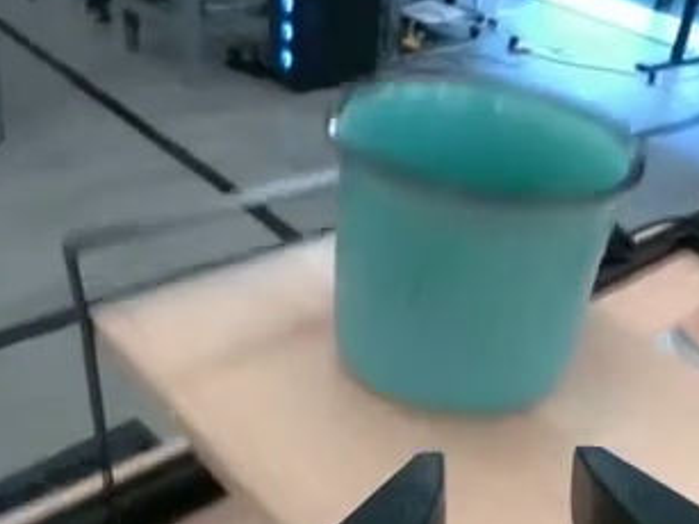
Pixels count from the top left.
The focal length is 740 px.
Q: The teal mug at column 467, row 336 never gets reached by a sideways scan starting at the image centre if the scan goes which way, right or left?
A: Left.
Q: Which side of the frame should the arm head for if it wants to touch the teal mug: left or right?
A: Right.
